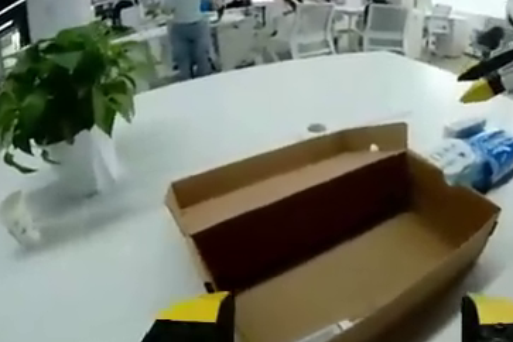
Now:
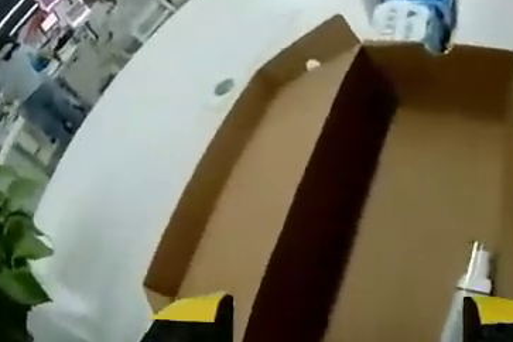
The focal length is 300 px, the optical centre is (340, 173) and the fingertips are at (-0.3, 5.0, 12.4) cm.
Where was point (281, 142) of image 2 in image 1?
[306, 177]
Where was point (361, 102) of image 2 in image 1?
[382, 190]
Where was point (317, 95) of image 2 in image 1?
[349, 163]
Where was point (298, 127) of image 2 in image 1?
[320, 174]
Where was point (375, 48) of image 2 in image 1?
[411, 158]
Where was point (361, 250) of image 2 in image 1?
[305, 268]
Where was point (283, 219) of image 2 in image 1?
[256, 206]
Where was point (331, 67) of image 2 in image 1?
[378, 154]
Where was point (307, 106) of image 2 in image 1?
[339, 166]
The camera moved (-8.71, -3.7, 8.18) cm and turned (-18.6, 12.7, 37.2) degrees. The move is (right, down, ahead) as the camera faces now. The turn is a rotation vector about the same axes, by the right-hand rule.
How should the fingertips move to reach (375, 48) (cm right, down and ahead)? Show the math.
Same point in image 1: (411, 158)
Lens distortion: small
Without the rotation = (411, 158) rotated by (18.6, -12.7, -37.2) degrees = (293, 41)
Parallax in x = 293 - 375 = -82 px
Pixels from centre = 293 - 340 = -47 px
Depth = (focal length × move right - pixels from centre × move ahead) / parallax = (300 × (-8.71) - (-47) × 8.18) / (-82) = (-2613 - (-384.46)) / (-82) = -2228.54 / (-82) = 27.2 cm
Right of the camera ≈ 3.4 cm
Down from the camera ≈ -12.1 cm
Offset = (right, down, depth) - fingertips = (3.4, -12.1, 27.2) - (-0.3, 5.0, 12.4) = (3.7, -17.1, 14.8) cm
Is that point where the fingertips would close? no
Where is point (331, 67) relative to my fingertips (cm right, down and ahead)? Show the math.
Same point in image 1: (378, 154)
Lens distortion: small
Without the rotation = (378, 154) rotated by (18.6, -12.7, -37.2) degrees = (262, 58)
Parallax in x = 262 - 331 = -69 px
Pixels from centre = 262 - 340 = -78 px
Depth = (focal length × move right - pixels from centre × move ahead) / parallax = (300 × (-8.71) - (-78) × 8.18) / (-69) = (-2613 - (-638.04)) / (-69) = -1974.96 / (-69) = 28.6 cm
Right of the camera ≈ -0.9 cm
Down from the camera ≈ -10.6 cm
Offset = (right, down, depth) - fingertips = (-0.9, -10.6, 28.6) - (-0.3, 5.0, 12.4) = (-0.6, -15.6, 16.2) cm
Is that point where the fingertips would close? no
